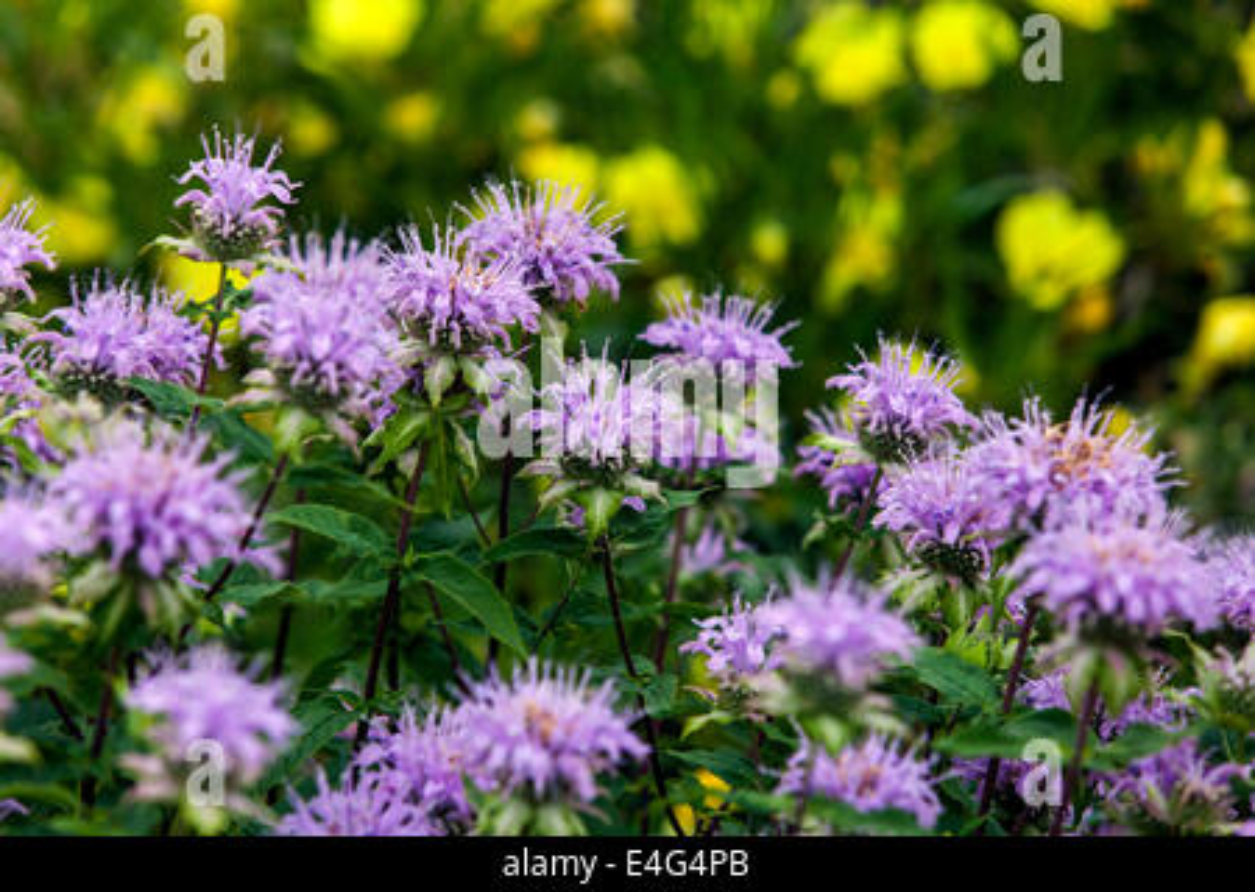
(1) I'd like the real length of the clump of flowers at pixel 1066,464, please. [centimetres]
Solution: 6.3 cm
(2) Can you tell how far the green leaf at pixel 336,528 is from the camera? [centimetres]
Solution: 65.2 cm
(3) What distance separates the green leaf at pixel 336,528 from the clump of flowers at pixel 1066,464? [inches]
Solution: 9.2 in
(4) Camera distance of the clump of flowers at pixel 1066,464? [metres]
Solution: 0.628 m
